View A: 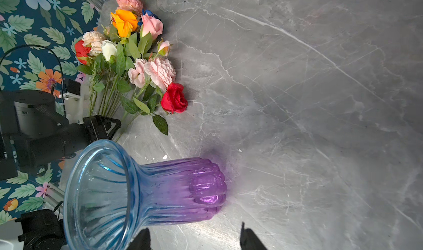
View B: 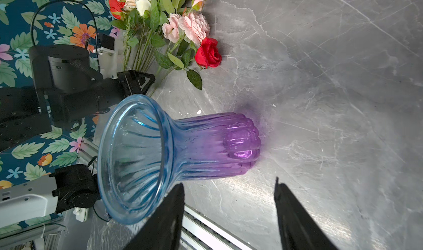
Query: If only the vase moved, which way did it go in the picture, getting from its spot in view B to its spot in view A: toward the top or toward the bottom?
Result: toward the bottom
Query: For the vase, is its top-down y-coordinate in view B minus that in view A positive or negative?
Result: negative
